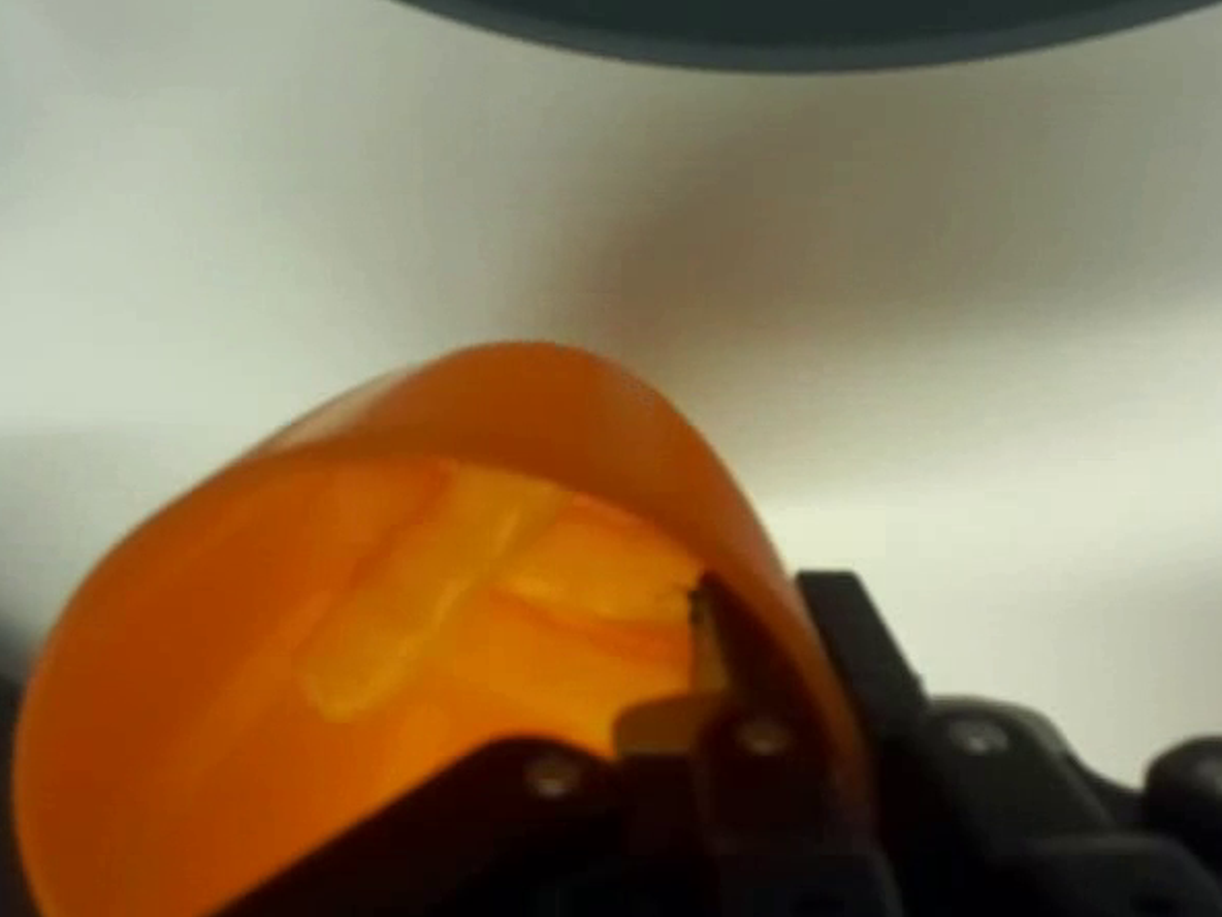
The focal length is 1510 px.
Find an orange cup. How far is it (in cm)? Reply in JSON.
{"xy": [401, 595], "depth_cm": 19.7}
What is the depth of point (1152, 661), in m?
0.229
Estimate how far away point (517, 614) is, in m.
0.203
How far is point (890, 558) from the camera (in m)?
0.236
